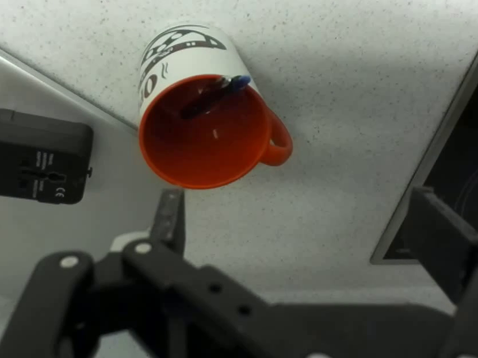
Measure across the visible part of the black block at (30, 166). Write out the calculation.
Actual size ≈ 6.1 cm
Endpoints: (25, 199), (38, 115)
Size in pixels = sqrt((38 - 25)^2 + (199 - 115)^2) = 85 px
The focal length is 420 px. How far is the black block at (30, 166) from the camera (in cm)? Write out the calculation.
Depth = focal length * actual size / size in pixels = 420 * 6.1 / 85 = 30.1 cm
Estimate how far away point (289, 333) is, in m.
0.076
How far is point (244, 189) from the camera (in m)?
0.415
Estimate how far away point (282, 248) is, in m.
0.476
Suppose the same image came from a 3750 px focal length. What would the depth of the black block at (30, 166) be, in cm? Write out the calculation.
Depth = focal length * actual size / size in pixels = 3750 * 6.1 / 85 = 269.1 cm
